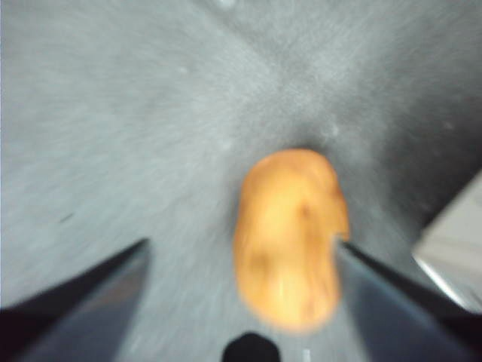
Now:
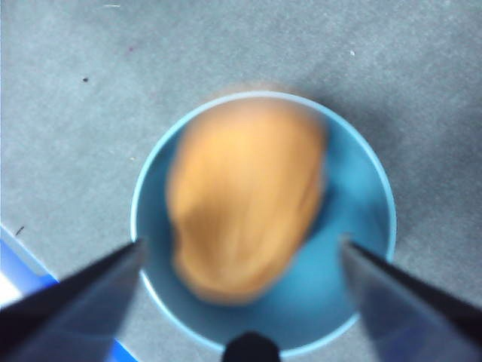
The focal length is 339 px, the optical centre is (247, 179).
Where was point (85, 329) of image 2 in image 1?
on the gripper
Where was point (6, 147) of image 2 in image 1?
out of view
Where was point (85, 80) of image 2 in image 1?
out of view
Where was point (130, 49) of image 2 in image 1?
out of view
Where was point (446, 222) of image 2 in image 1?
out of view
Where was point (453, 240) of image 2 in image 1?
out of view
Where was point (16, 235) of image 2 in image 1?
out of view
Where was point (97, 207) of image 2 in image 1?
out of view
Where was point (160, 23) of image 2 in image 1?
out of view
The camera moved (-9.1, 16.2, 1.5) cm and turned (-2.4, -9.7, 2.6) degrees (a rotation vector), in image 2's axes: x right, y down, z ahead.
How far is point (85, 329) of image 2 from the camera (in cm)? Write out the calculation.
Same point in image 1: it moves with the camera, so can't triangulate
Depth ≈ 7.1 cm
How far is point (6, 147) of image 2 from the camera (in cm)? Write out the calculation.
Same point in image 1: out of view, so can't triangulate
Depth ≈ 22.0 cm
